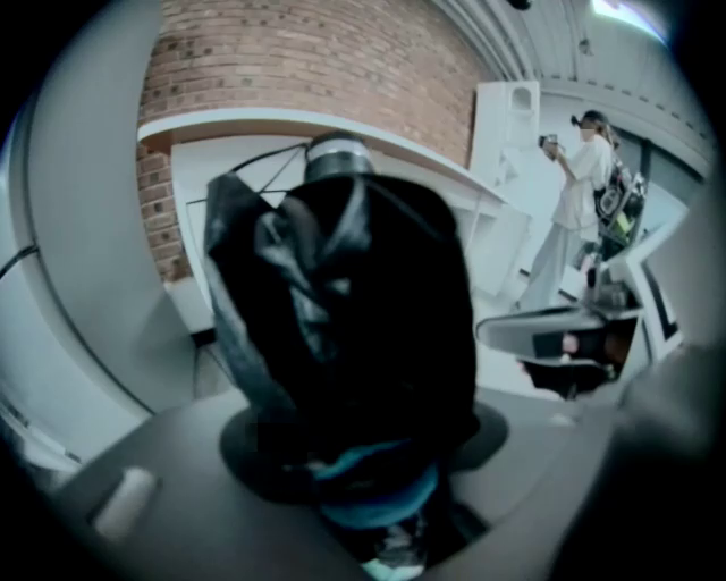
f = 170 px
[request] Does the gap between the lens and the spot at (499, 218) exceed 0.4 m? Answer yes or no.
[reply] yes
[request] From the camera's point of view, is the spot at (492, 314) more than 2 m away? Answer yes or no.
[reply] no
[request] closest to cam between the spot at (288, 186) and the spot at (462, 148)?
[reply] the spot at (288, 186)
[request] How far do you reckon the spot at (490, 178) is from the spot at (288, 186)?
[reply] approximately 1.635 m
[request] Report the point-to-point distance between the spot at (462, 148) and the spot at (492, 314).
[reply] approximately 1.373 m
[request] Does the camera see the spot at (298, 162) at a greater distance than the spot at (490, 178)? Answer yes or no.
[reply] no
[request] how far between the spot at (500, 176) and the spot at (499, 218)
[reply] approximately 0.849 m
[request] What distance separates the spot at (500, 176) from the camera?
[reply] approximately 1.066 m
